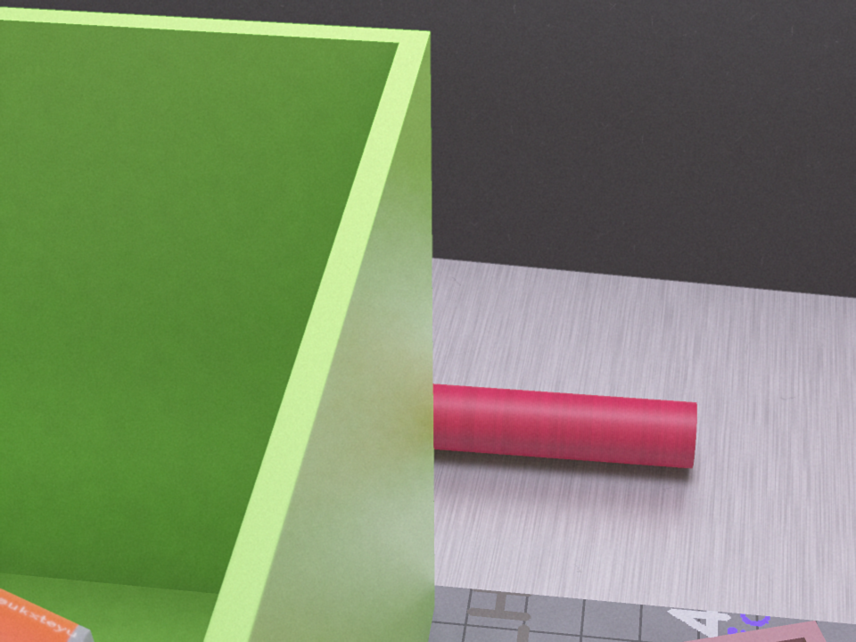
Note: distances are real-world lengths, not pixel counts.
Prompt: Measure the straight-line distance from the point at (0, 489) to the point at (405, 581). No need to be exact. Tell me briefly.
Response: Estimated: 159 millimetres.

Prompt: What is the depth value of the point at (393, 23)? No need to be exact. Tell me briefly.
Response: 856 millimetres or so.

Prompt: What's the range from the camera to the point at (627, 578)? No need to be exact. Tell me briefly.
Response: About 604 millimetres.

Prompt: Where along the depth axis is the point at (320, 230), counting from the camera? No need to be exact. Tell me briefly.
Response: Approximately 498 millimetres.

